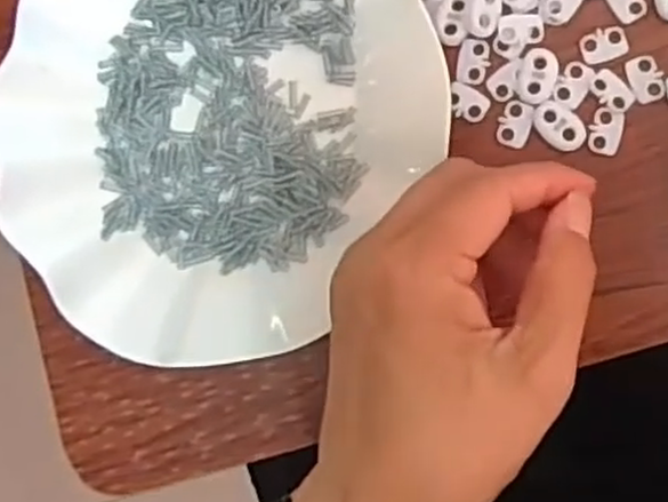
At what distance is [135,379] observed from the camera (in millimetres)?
369

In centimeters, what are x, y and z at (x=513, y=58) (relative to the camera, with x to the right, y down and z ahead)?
(7.3, -7.8, 32.1)

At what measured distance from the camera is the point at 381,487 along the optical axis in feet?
0.81

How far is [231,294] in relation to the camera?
1.134 feet

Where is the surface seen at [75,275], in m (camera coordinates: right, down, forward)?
(-0.102, 0.007, 0.357)

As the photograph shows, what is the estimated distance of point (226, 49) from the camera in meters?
0.35

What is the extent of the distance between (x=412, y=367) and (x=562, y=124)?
5.32 inches

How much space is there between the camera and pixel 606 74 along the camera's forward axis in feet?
1.02

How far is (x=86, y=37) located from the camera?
35.3 centimetres

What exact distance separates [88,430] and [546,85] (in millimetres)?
241

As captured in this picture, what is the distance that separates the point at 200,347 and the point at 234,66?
0.11 m

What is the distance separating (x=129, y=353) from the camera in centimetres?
34.5

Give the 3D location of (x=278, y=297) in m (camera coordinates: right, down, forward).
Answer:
(-0.020, 0.017, 0.334)

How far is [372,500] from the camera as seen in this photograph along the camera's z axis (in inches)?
9.82

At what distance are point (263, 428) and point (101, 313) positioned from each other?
0.08 m

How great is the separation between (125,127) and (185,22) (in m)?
0.05

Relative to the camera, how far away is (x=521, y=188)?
0.25 m
